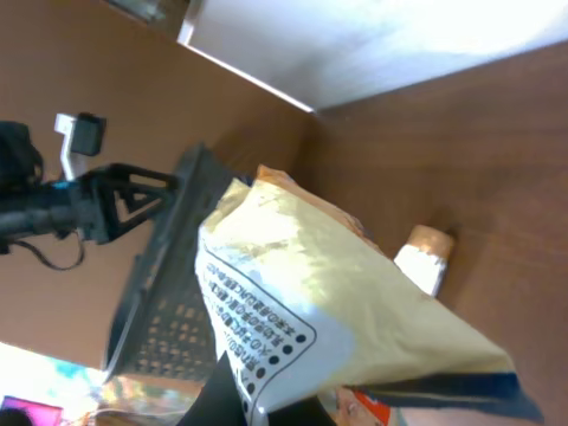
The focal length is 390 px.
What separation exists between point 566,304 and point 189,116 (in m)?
0.802

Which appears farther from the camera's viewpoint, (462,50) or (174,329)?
(174,329)

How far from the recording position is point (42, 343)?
2.633ft

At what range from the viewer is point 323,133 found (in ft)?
3.033

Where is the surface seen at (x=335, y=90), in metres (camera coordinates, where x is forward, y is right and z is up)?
(0.840, 0.110, 0.265)

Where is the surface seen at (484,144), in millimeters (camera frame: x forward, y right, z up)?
(491, 247, 84)

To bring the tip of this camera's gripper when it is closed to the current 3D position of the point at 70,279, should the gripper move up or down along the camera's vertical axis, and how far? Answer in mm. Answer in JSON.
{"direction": "down", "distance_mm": 114}

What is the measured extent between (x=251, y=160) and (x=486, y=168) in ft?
1.977

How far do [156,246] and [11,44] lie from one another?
22.80 inches

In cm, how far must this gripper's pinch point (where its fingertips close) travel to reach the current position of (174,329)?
58.4

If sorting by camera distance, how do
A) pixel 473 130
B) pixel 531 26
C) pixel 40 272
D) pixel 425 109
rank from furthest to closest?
pixel 40 272 → pixel 425 109 → pixel 473 130 → pixel 531 26

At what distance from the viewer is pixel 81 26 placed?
0.820 m

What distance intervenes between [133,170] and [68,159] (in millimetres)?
87

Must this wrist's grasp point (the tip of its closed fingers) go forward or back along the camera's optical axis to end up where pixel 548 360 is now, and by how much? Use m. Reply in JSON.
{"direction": "forward", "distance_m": 0.244}

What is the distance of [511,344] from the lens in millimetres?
368

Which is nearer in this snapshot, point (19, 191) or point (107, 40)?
point (19, 191)

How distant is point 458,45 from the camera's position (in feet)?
1.769

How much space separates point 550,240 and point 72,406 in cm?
295.7

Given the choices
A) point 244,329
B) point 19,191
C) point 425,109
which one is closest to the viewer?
point 244,329

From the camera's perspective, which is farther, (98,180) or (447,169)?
(447,169)

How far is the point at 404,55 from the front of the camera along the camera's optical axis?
61.1 centimetres

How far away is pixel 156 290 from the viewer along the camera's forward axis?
1.977 ft

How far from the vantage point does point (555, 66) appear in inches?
17.64

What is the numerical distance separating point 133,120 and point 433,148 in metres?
0.652

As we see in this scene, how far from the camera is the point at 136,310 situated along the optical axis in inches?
23.46

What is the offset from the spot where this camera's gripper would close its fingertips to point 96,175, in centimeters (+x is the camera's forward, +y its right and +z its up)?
(31.8, -20.2, 7.6)

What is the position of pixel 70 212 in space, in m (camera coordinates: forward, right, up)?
(0.393, -0.228, 0.001)
